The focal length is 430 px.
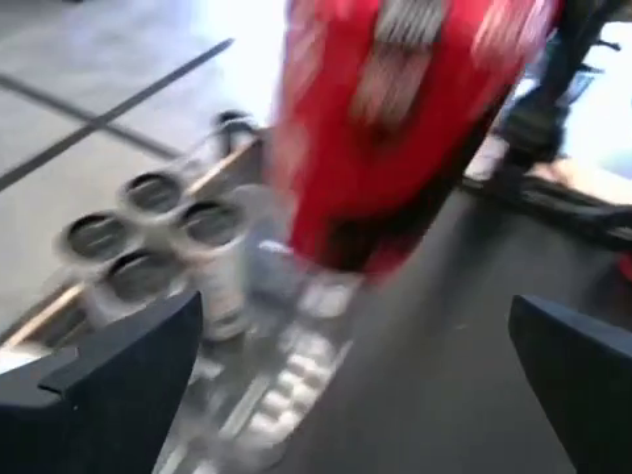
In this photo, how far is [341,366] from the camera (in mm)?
466

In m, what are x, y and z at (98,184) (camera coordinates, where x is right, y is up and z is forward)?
(-0.894, 0.213, 1.751)

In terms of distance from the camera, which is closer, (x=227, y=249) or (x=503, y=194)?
(x=227, y=249)

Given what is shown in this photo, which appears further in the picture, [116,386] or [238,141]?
[238,141]

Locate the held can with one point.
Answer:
[400,120]

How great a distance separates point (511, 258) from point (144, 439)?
0.60 metres

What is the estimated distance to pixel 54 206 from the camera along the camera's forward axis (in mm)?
1652

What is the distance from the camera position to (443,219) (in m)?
0.64

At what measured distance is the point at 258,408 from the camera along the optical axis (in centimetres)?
42.5

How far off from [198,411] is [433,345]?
0.27 meters

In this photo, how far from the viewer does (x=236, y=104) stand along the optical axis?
7.350 ft

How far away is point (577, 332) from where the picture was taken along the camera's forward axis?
0.08 metres

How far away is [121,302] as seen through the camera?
311 millimetres

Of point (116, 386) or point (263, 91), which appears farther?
point (263, 91)

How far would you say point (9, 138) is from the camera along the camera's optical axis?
188.7cm

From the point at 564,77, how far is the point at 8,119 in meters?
2.29

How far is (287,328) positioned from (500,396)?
9.65 inches

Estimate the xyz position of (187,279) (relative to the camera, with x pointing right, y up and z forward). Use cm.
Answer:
(-10.8, -3.6, 36.0)
